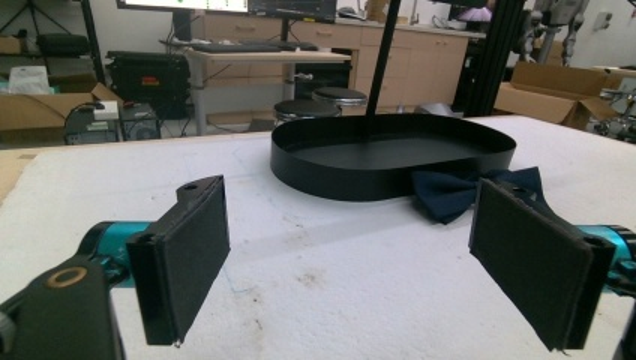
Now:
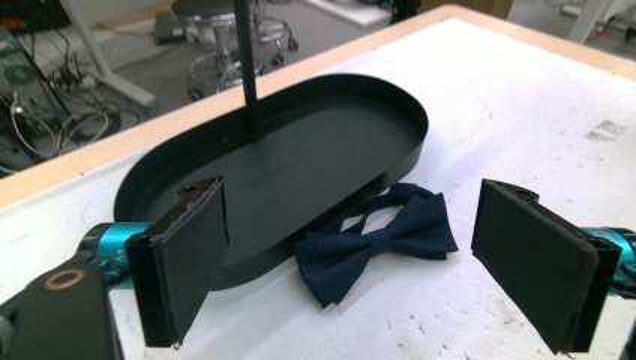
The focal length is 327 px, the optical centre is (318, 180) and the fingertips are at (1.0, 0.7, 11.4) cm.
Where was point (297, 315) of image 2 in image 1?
[411, 224]
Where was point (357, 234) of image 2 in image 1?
[464, 180]
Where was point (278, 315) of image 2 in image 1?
[394, 221]
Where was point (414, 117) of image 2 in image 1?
[496, 147]
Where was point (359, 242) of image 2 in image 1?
[466, 183]
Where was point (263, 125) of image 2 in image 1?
[371, 137]
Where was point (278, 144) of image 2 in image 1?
[383, 147]
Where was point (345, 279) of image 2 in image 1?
[454, 206]
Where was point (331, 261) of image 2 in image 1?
[442, 193]
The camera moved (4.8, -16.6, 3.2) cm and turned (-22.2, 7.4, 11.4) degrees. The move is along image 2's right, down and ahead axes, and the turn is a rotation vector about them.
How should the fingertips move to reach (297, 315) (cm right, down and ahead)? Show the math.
Match in image 1: (411, 224)
Lens distortion: small
With the camera's turn undone = (411, 224) rotated by (22.2, -7.4, -11.4) degrees = (363, 81)
Shift in y = 81 - 315 = -234 px
Pixels from centre = 81 - 180 = -99 px
Depth = (focal length · move down - pixels from centre · move ahead) / shift = (327 · (-16.6) - (-99) · 3.2) / (-234) = (-5428.2 - (-316.8)) / (-234) = -5111.4 / (-234) = 21.8 cm
Right of the camera = (x - centre x) · depth / focal length = (297 - 318) · 21.8 / 327 = -1.4 cm
Down from the camera = (y - centre y) · depth / focal length = (315 - 180) · 21.8 / 327 = 9.0 cm
From the fingertips = (right, down, depth) - fingertips = (-1.4, 9.0, 21.8) - (1.0, 0.7, 11.4) = (-2.4, 8.3, 10.4) cm
Between the fingers? no
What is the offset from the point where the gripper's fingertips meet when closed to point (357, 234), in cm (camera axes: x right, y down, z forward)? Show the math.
Match in image 1: (464, 180)
Lens distortion: small
With the camera's turn undone = (464, 180) rotated by (22.2, -7.4, -11.4) degrees = (411, 23)
Shift in y = 23 - 234 = -211 px
Pixels from centre = 23 - 180 = -157 px
Depth = (focal length · move down - pixels from centre · move ahead) / shift = (327 · (-16.6) - (-157) · 3.2) / (-211) = (-5428.2 - (-502.4)) / (-211) = -4925.8 / (-211) = 23.3 cm
Right of the camera = (x - centre x) · depth / focal length = (357 - 318) · 23.3 / 327 = 2.8 cm
Down from the camera = (y - centre y) · depth / focal length = (234 - 180) · 23.3 / 327 = 3.8 cm
From the fingertips = (right, down, depth) - fingertips = (2.8, 3.8, 23.3) - (1.0, 0.7, 11.4) = (1.8, 3.1, 11.9) cm
Between the fingers? no
